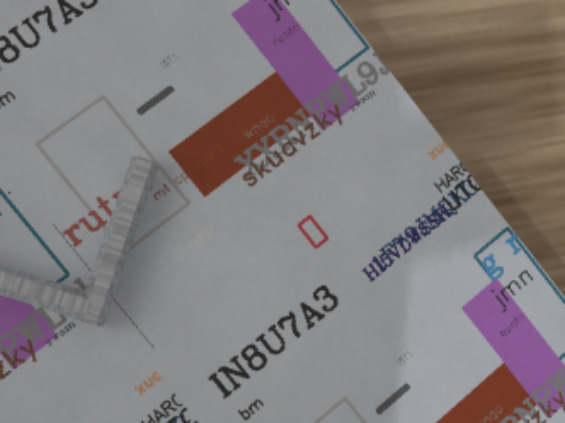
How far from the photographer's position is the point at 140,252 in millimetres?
155

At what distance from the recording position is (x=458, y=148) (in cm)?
17.7

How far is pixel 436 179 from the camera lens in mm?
164

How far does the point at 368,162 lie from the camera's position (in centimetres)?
16.2

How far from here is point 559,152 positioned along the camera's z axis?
0.590 feet

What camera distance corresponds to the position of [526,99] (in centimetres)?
18.0

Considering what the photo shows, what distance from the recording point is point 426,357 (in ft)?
0.53

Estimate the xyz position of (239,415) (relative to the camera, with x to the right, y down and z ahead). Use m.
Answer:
(-0.006, 0.030, 0.154)

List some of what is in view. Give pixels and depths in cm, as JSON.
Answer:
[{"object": "hex key", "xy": [2, 276], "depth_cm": 14.8}]

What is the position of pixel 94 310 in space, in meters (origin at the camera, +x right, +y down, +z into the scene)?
(-0.026, 0.014, 0.149)

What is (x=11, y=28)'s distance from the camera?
0.16m

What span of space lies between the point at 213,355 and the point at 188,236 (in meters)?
0.02
